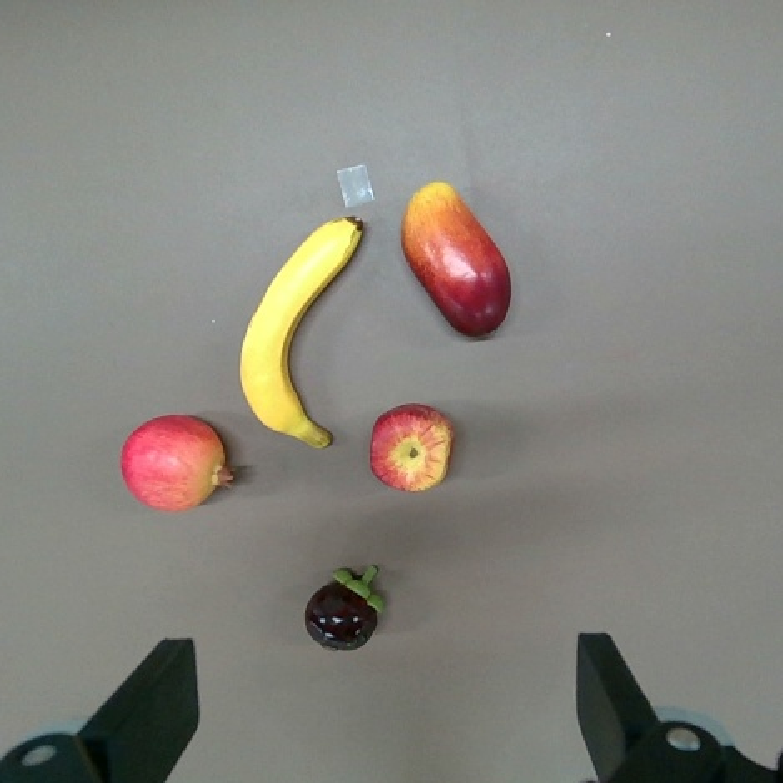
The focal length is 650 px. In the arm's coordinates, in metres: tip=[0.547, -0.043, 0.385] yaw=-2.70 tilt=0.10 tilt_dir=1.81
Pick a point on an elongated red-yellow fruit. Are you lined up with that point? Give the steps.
Elongated red-yellow fruit: pixel (450, 250)
Spot straight below the gripper: (429, 392)
Gap right in the picture ≈ 0.020 m
Gap up in the picture ≈ 0.115 m
Picture right, in the arm's axes = (cos(yaw), sin(yaw)) = (cos(-2.70), sin(-2.70)) = (-0.904, -0.427)
Picture up, in the arm's axes = (-sin(yaw), cos(yaw)) = (0.427, -0.904)
Move = gap right * picture right + gap up * picture up = 0.020 * (-0.904, -0.427) + 0.115 * (0.427, -0.904) = (0.031, -0.113) m
Goal = tip + move = (0.547, -0.043) + (0.031, -0.113) = (0.578, -0.156) m
Length of the move = sqrt(0.031^2 + (-0.113)^2) = 0.117 m
Lined up (within 0.02 m)? 0.117 >= 0.02, so no
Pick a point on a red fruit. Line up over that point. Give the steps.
Red fruit: pixel (413, 433)
Spot straight below the gripper: (429, 392)
Gap right in the picture ≈ -0.010 m
Gap up in the picture ≈ -0.022 m
Picture right, in the arm's axes = (cos(yaw), sin(yaw)) = (cos(-2.70), sin(-2.70)) = (-0.904, -0.427)
Picture up, in the arm's axes = (-sin(yaw), cos(yaw)) = (0.427, -0.904)
Move = gap right * picture right + gap up * picture up = -0.010 * (-0.904, -0.427) + (-0.022) * (0.427, -0.904) = (0.000, 0.024) m
Goal = tip + move = (0.547, -0.043) + (0.000, 0.024) = (0.547, -0.019) m
Length of the move = sqrt(0.000^2 + 0.024^2) = 0.024 m
Lined up before the move (within 0.02 m)? 0.024 >= 0.02, so no
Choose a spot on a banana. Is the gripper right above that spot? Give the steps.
Banana: pixel (329, 249)
Spot straight below the gripper: (429, 392)
Gap right in the picture ≈ -0.073 m
Gap up in the picture ≈ 0.119 m
Picture right, in the arm's axes = (cos(yaw), sin(yaw)) = (cos(-2.70), sin(-2.70)) = (-0.904, -0.427)
Picture up, in the arm's axes = (-sin(yaw), cos(yaw)) = (0.427, -0.904)
Move = gap right * picture right + gap up * picture up = -0.073 * (-0.904, -0.427) + 0.119 * (0.427, -0.904) = (0.117, -0.076) m
Goal = tip + move = (0.547, -0.043) + (0.117, -0.076) = (0.664, -0.119) m
Length of the move = sqrt(0.117^2 + (-0.076)^2) = 0.140 m
Lined up (within 0.02 m)? 0.140 >= 0.02, so no
